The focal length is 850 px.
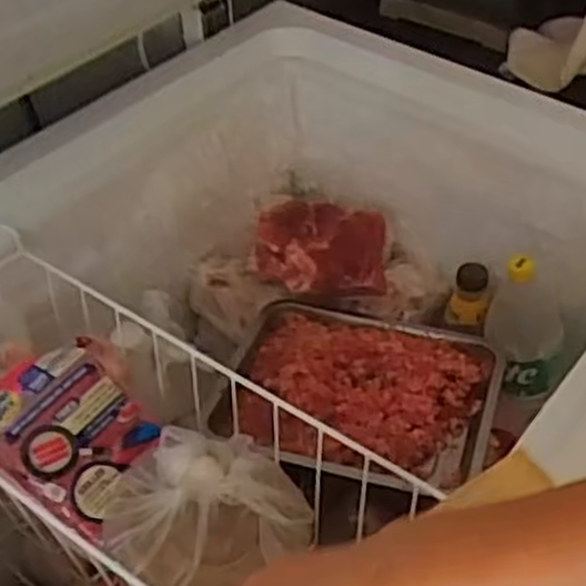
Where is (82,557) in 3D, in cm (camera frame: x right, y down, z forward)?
(-18.0, 22.8, 73.4)

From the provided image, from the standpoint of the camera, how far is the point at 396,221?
105.8 cm

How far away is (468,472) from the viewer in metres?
0.89

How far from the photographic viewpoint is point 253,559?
0.73 meters

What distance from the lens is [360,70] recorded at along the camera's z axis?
3.513ft

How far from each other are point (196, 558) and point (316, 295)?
40.5 centimetres

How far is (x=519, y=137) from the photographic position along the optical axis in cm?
95.0

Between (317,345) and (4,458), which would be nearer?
(4,458)

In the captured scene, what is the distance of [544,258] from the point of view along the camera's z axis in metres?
0.94

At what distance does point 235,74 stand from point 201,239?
0.707 feet

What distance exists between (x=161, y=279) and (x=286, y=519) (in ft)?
1.56

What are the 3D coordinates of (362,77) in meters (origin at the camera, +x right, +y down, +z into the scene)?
(0.087, -0.267, 1.071)

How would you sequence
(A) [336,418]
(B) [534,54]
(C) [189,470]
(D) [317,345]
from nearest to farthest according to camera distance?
(C) [189,470], (A) [336,418], (D) [317,345], (B) [534,54]

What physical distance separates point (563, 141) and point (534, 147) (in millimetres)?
33

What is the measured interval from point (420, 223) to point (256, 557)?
0.49m

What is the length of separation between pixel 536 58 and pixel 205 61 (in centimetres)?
42.4

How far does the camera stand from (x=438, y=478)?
0.88 metres

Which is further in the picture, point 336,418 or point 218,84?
point 218,84

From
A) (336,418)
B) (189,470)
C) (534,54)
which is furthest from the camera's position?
(534,54)

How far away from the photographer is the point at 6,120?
3.143 ft

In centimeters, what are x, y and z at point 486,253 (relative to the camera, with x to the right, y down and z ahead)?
(24.0, -4.9, 104.2)

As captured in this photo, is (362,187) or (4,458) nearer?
(4,458)

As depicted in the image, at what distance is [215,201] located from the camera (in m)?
1.14
